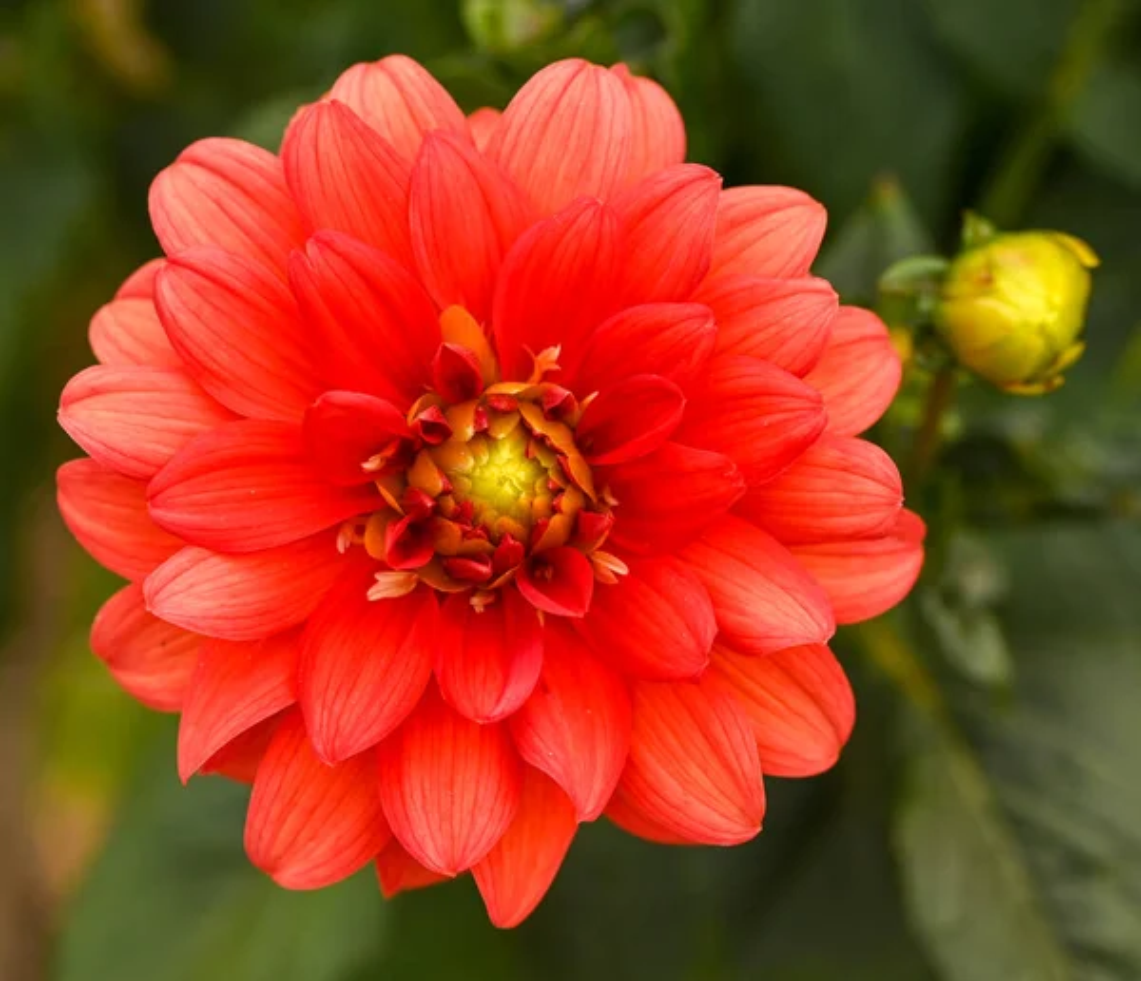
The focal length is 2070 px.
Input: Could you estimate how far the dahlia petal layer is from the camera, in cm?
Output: 23.8
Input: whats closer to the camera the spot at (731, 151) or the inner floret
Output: inner floret
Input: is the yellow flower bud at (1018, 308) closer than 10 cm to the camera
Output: No
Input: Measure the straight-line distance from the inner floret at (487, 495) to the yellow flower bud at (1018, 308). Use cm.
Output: 7.1
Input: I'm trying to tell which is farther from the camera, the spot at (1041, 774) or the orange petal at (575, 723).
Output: spot at (1041, 774)
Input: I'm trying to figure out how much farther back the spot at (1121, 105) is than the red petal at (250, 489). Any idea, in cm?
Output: 10.7
